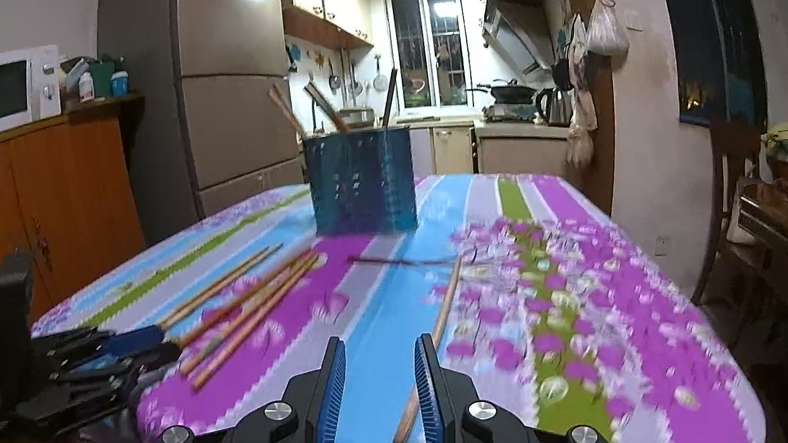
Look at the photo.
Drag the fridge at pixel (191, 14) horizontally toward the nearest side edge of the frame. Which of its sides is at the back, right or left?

right

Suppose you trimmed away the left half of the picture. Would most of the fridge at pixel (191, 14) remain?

no

